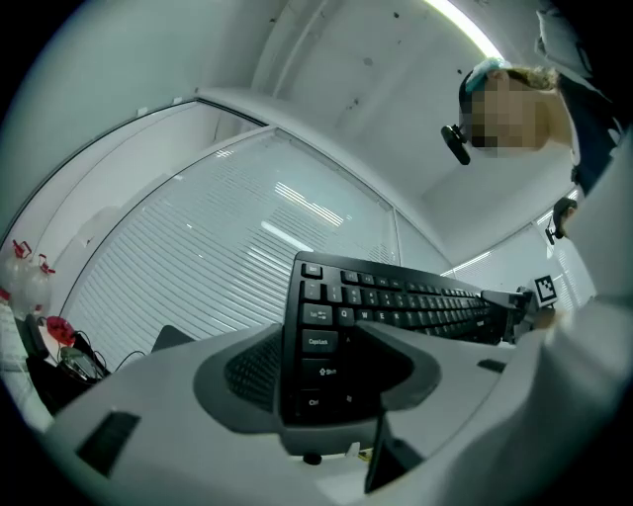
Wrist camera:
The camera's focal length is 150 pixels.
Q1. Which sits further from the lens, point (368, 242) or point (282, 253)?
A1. point (368, 242)

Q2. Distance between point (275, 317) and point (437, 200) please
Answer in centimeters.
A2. about 278.1 centimetres

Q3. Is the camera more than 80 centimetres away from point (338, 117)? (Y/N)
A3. Y

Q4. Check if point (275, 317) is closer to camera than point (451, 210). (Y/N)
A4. Y

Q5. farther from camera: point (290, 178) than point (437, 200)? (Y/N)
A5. N

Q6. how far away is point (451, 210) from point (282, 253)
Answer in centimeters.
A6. about 250.7 centimetres

